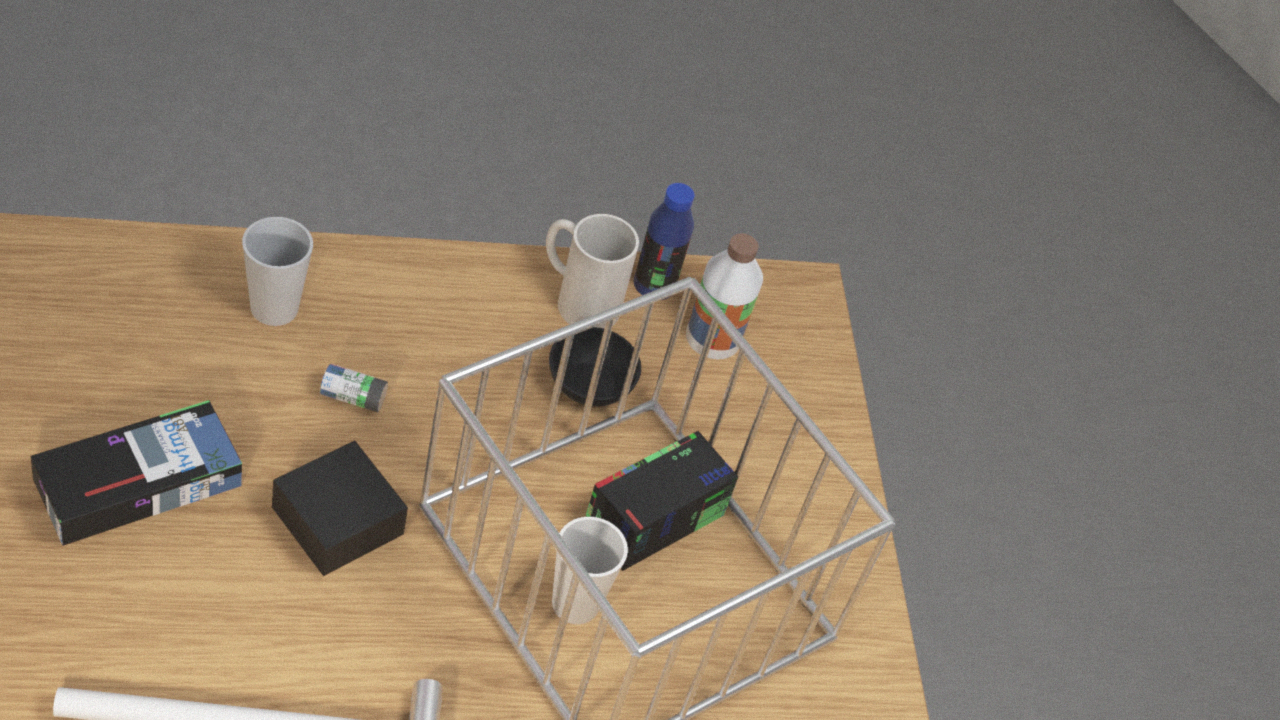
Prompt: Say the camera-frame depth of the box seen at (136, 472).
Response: 1.78 meters.

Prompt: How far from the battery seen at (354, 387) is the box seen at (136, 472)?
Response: Somewhere around 0.24 meters.

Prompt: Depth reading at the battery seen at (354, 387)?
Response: Approximately 1.90 meters.

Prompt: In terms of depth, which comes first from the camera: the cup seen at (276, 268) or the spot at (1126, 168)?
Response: The cup seen at (276, 268).

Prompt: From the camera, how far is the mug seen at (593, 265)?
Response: That's 1.96 meters.

